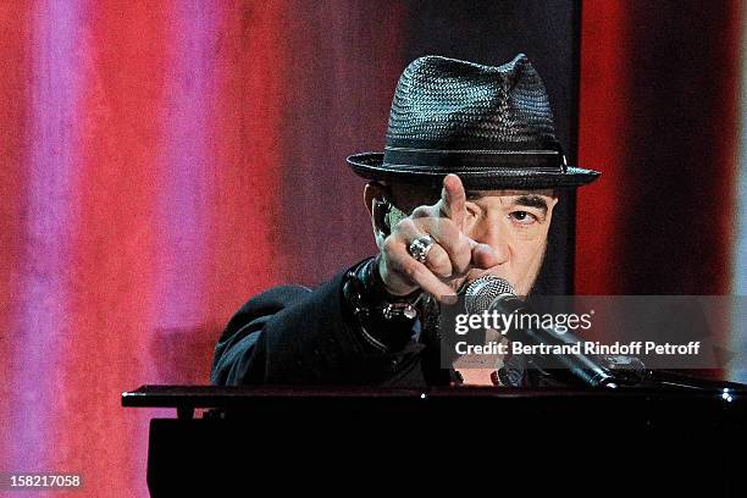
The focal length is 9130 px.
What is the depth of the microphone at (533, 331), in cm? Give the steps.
Opposite edges: (466, 284), (617, 386)
Physical size across the line of sight ~ 17.4 cm
Size in pixels = sqrt((617 - 466)**2 + (386 - 284)**2) = 182 px
Depth = focal length * physical size / size in pixels = 9130 * 17.4 / 182 = 872.9 cm
